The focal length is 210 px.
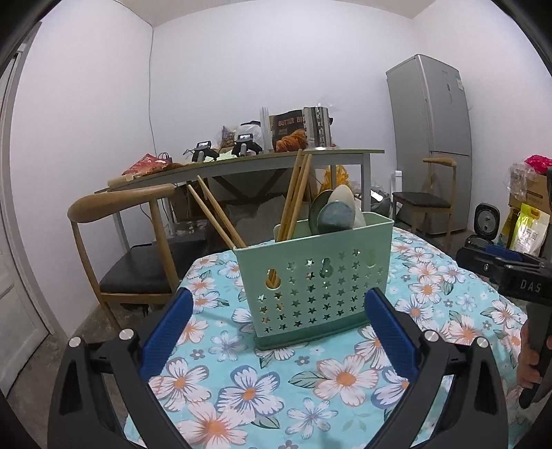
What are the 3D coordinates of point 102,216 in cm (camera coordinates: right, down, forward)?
(-42.4, -3.8, 38.8)

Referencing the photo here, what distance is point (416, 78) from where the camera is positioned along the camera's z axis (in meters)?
1.119

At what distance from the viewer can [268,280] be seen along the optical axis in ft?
0.723

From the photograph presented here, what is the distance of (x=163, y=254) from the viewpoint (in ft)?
1.616

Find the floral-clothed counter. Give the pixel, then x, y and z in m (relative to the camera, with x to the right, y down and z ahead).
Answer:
[431, 311], at (0.227, 0.115, 0.233)

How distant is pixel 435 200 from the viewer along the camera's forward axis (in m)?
1.131

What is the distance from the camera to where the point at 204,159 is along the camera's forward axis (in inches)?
44.46

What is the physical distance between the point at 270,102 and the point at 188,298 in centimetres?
205.1

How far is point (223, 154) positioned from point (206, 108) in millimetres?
978

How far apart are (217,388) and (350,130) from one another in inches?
83.70

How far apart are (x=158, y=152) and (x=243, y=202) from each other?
1.192 meters

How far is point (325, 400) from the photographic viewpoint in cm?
15.7

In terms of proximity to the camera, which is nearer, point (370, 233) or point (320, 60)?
point (370, 233)

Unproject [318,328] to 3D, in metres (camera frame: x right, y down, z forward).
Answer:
(0.053, 0.120, 0.245)

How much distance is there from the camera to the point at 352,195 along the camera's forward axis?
21.6cm

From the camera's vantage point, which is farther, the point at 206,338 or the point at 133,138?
the point at 133,138

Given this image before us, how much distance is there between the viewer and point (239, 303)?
0.329 m

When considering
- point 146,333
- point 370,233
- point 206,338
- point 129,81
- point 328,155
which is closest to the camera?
point 146,333
